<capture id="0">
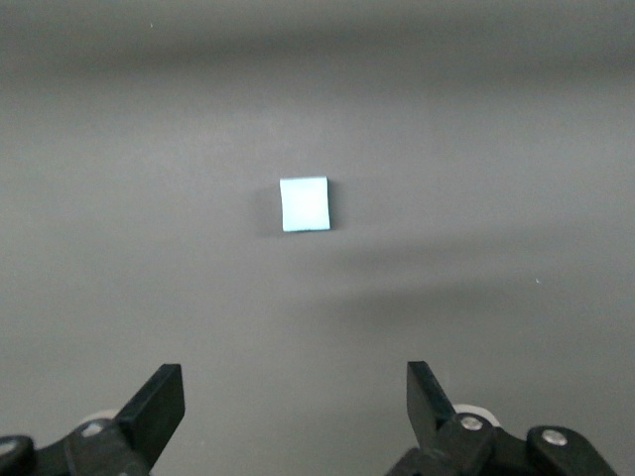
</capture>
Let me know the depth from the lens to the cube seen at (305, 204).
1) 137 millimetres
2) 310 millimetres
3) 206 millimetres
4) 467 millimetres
4
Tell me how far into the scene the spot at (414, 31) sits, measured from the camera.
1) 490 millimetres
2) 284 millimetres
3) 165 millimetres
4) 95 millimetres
1
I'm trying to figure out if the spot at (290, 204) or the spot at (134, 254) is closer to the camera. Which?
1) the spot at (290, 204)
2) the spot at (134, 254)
1
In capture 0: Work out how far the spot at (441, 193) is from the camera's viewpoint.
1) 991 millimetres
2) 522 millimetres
2
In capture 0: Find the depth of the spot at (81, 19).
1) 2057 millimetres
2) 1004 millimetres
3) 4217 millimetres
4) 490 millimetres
4
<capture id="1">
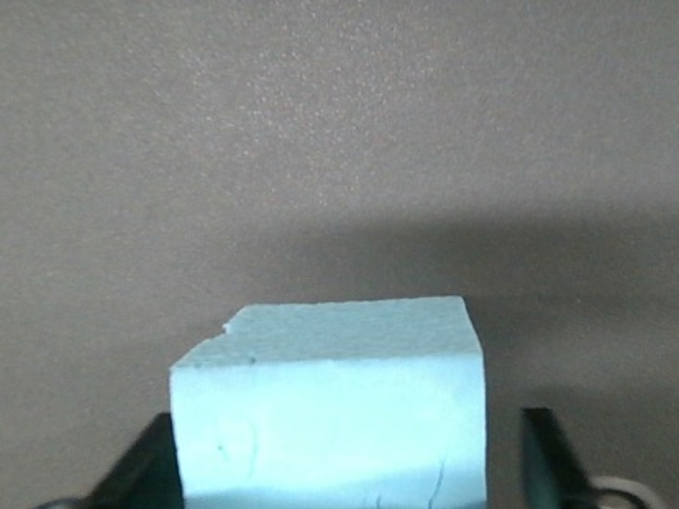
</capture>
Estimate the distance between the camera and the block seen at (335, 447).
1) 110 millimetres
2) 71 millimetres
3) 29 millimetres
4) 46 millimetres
1
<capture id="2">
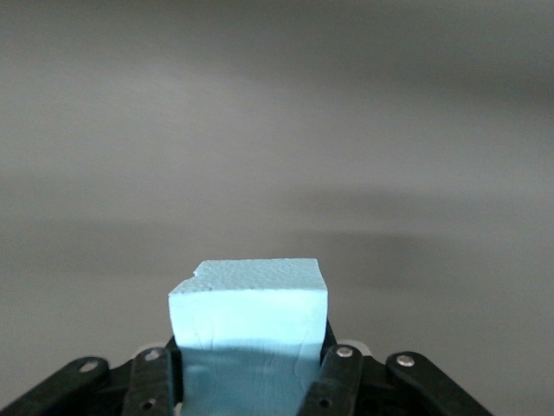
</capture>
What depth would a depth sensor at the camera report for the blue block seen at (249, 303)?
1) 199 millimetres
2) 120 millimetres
2
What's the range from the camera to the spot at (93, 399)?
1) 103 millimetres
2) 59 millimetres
1
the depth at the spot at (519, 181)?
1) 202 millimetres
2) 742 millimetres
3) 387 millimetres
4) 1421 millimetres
3
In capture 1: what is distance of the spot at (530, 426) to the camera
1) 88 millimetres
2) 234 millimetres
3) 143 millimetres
3
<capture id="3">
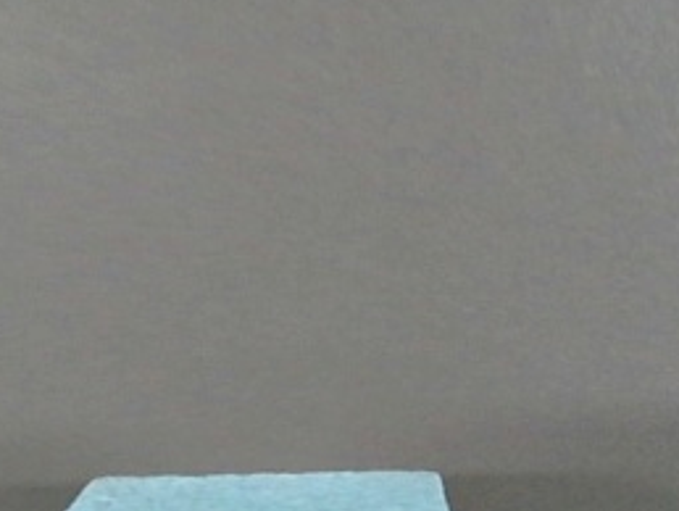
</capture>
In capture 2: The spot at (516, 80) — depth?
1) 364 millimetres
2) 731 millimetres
1
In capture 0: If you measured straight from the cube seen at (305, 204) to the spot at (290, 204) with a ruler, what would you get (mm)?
18 millimetres
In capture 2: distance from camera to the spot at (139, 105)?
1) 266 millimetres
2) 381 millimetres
2
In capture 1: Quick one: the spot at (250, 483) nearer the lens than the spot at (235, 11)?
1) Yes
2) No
1
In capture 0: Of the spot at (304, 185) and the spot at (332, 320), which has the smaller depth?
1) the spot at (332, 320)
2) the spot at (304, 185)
2
